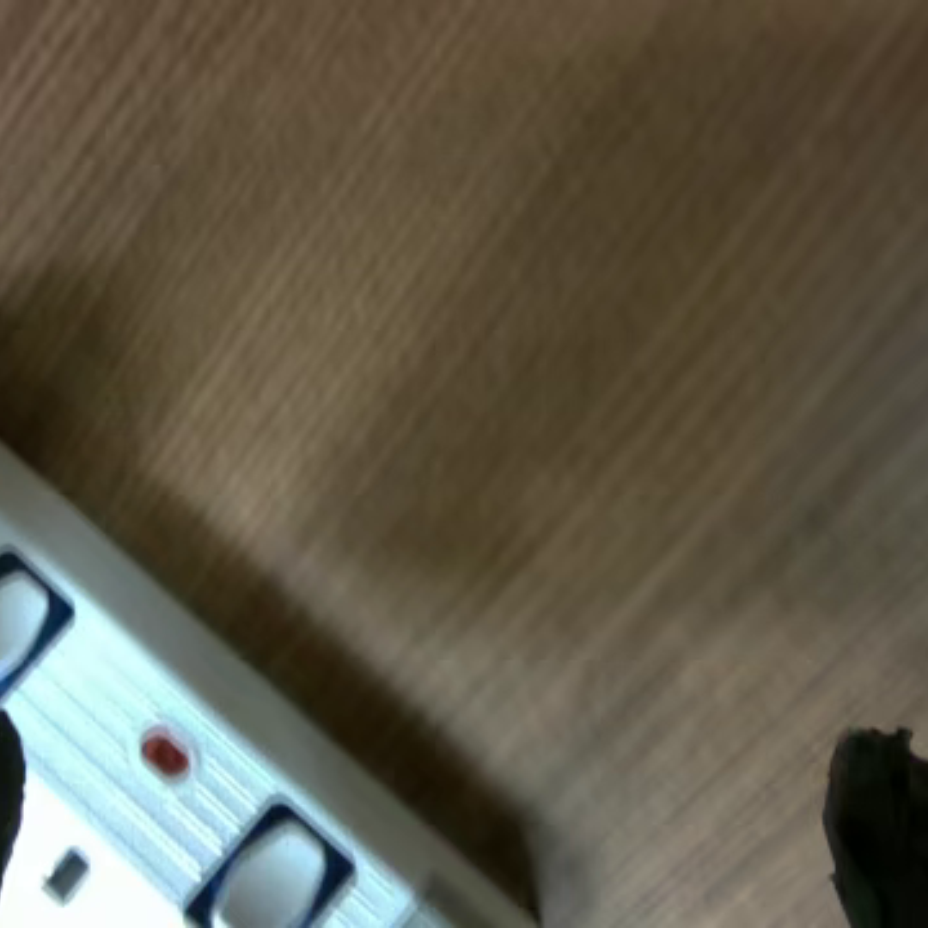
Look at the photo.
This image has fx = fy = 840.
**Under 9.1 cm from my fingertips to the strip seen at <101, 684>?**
Yes

